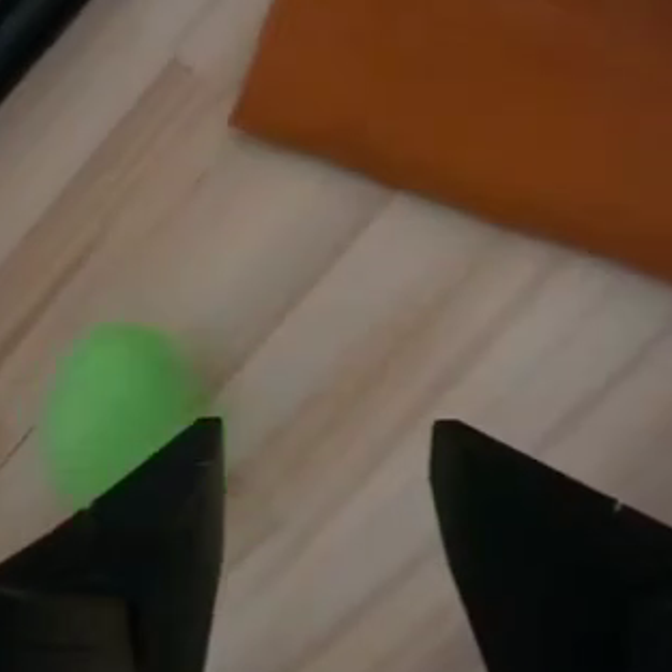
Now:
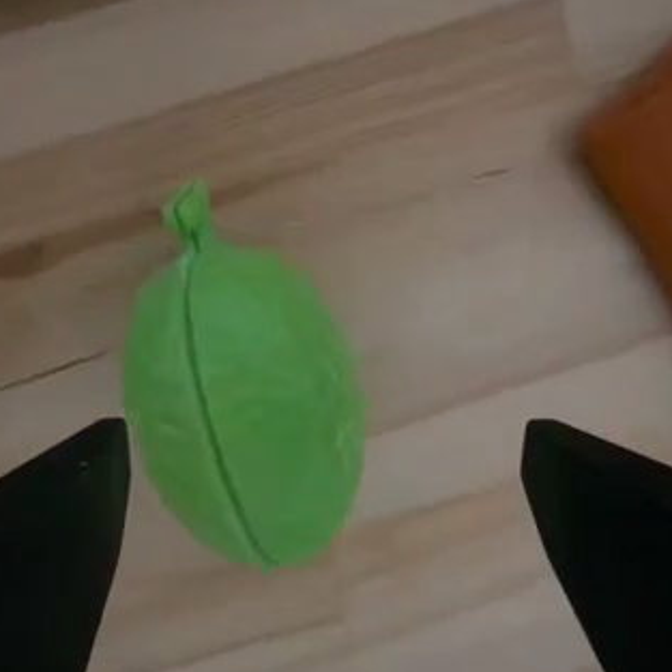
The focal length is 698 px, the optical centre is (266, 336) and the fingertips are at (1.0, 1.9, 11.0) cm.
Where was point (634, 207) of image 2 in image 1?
[293, 140]
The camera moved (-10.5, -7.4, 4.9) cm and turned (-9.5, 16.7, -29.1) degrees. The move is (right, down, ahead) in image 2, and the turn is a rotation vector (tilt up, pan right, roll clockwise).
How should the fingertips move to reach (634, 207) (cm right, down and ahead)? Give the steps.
Same point in image 1: (293, 140)
Lens distortion: small
With the camera's turn undone = (293, 140) rotated by (9.5, -16.7, 29.1) degrees = (221, -2)
Shift in x = 221 − 634 = -413 px
Pixels from centre = 221 − 266 = -45 px
Depth = (focal length × move right − pixels from centre × move ahead) / shift = (698 × (-10.5) − (-45) × 4.9) / (-413) = (-7329 − (-220.5)) / (-413) = -7108.5 / (-413) = 17.2 cm
Right of the camera = (x − centre x) × depth / focal length = (634 − 266) × 17.2 / 698 = 9.1 cm
Down from the camera = (y − centre y) × depth / focal length = (207 − 336) × 17.2 / 698 = -3.2 cm
From the fingertips = (right, down, depth) − fingertips = (9.1, -3.2, 17.2) − (1.0, 1.9, 11.0) = (8.1, -5.1, 6.2) cm
Between the fingers? no
